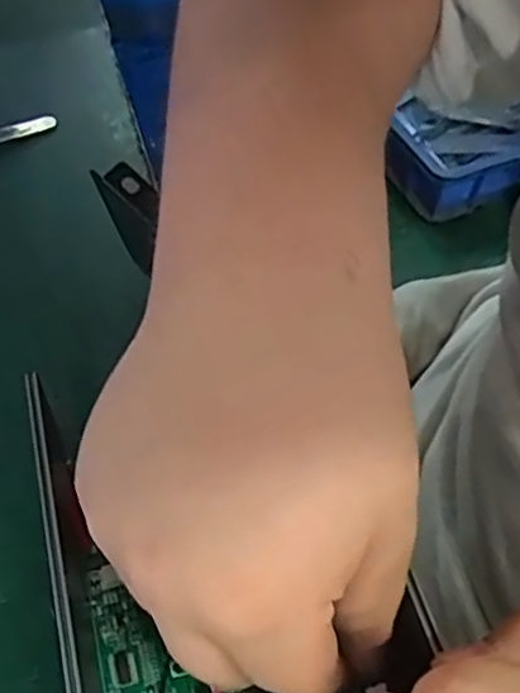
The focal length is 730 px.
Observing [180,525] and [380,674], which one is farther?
[380,674]

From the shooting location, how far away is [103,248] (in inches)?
14.99

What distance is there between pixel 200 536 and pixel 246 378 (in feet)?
0.125

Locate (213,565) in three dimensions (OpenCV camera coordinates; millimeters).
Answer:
(-10, 48, 154)

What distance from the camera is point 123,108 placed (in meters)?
0.442

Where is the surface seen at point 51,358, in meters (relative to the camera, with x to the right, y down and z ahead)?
(-0.094, 0.006, 0.324)

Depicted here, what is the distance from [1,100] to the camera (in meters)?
0.446

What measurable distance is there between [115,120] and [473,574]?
0.317m

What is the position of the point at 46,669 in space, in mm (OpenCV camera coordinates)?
(-74, 112, 239)

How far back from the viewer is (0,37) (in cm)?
50.5

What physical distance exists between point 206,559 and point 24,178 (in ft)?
1.016

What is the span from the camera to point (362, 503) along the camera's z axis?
0.536ft

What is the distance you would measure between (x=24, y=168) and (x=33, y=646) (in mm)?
269

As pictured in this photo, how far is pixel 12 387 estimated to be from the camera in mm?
311

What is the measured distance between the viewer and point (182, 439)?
168 millimetres

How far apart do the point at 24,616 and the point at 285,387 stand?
15.0 centimetres

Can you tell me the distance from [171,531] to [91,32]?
1.376ft

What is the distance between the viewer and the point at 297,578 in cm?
15.6

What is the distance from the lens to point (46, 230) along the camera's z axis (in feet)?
1.245
